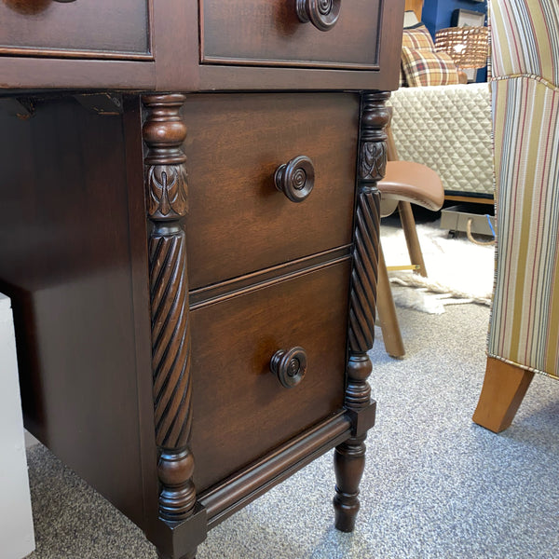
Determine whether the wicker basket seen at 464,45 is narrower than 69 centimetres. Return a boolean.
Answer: True
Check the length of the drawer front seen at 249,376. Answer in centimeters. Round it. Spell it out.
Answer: Thirty-four centimetres
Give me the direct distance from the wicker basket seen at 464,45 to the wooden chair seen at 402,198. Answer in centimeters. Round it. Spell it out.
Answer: Three hundred forty-five centimetres
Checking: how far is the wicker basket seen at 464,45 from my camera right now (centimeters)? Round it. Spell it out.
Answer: Four hundred eighty-three centimetres
